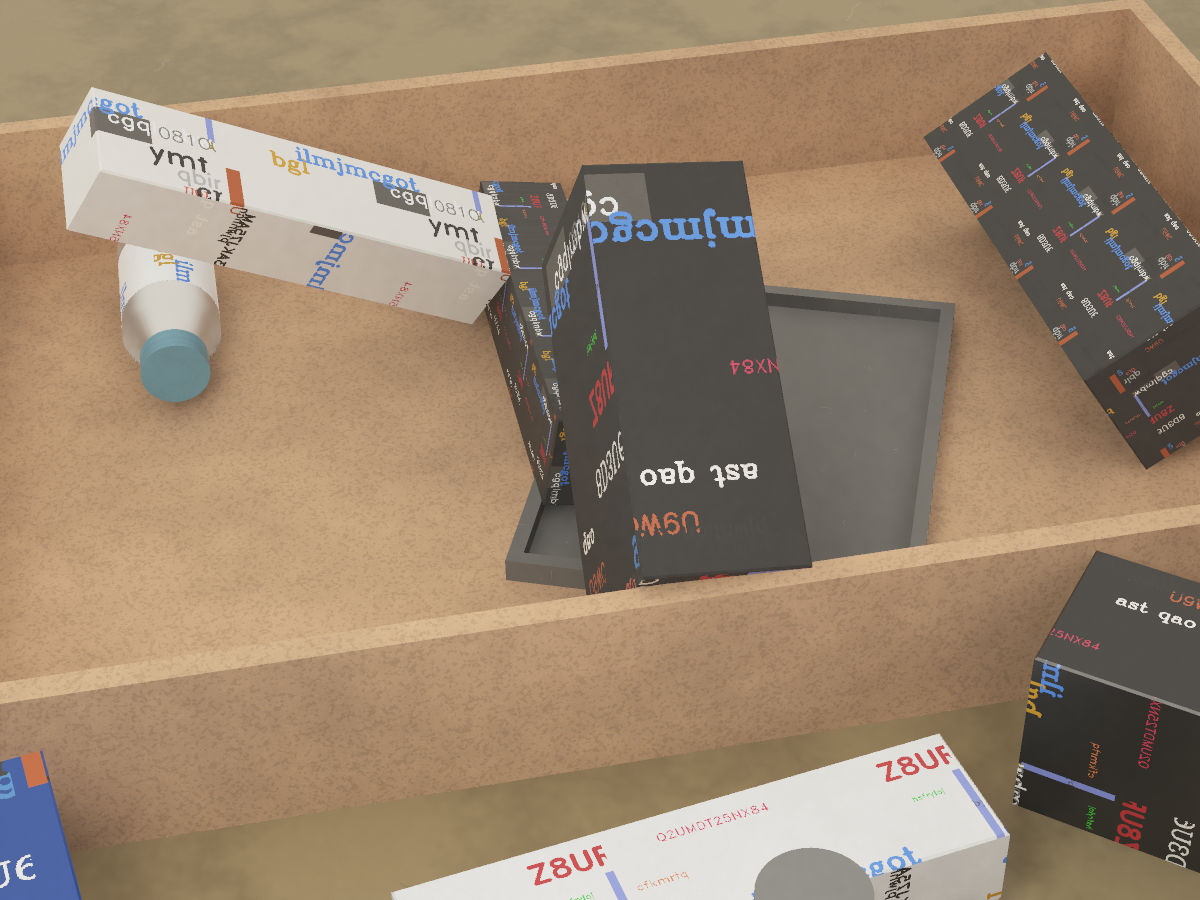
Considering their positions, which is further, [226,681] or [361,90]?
[361,90]

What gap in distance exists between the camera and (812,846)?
70.6 cm

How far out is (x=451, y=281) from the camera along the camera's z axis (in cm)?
94.5

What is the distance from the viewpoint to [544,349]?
90.6 cm

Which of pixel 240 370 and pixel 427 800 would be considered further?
pixel 240 370

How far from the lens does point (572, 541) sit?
0.883 m

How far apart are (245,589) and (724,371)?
222mm

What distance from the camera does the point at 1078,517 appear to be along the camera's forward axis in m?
0.895

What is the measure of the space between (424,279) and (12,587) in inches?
8.56

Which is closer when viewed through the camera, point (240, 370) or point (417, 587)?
point (417, 587)

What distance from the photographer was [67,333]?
3.318 feet

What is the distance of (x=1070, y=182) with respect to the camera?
0.958 meters

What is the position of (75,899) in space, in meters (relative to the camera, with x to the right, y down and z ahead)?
(-0.151, 0.130, 0.624)

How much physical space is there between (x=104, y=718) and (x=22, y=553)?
0.180 m

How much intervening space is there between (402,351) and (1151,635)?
0.396m

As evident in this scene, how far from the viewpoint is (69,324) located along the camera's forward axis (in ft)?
3.337

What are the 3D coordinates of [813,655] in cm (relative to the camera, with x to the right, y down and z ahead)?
(7.7, 7.4, 77.9)
